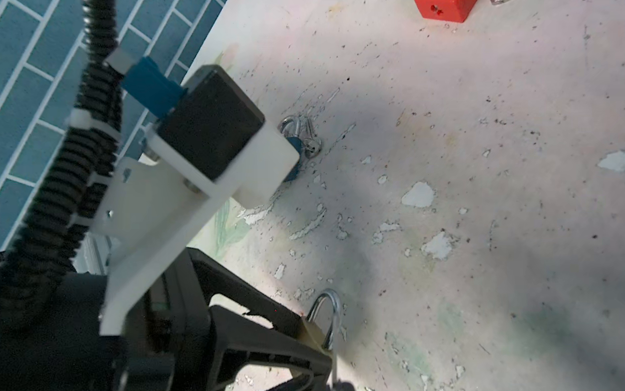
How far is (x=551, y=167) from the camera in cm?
17.5

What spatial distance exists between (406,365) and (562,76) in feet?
0.582

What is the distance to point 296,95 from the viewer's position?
1.140ft

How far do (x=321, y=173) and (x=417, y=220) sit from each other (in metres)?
0.099

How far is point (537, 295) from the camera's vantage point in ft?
0.521

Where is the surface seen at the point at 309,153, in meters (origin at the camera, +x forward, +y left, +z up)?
(0.304, 0.001, 0.034)

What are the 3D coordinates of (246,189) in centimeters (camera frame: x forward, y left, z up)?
(13.3, 2.5, 0.2)

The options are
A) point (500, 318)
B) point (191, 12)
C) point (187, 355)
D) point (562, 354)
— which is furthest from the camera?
point (191, 12)

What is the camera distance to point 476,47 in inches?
9.08

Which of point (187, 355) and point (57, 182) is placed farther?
point (187, 355)

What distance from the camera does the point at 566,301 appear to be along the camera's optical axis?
0.151 metres

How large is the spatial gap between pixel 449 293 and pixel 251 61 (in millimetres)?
361

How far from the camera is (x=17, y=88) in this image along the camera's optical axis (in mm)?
512

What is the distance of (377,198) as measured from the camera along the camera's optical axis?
0.785 ft

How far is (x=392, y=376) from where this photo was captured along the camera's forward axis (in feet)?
0.623

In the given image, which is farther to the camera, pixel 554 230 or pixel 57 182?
pixel 554 230

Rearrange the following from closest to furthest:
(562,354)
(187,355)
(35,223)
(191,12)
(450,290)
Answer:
(35,223) → (187,355) → (562,354) → (450,290) → (191,12)

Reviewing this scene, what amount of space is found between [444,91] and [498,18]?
57 millimetres

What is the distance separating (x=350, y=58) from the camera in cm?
31.4

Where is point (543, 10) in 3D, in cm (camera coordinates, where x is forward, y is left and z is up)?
(20.8, -14.6, 10.9)

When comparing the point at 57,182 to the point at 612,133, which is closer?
the point at 57,182

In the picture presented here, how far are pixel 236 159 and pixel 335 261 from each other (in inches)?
5.42

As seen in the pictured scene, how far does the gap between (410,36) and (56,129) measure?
0.556 meters
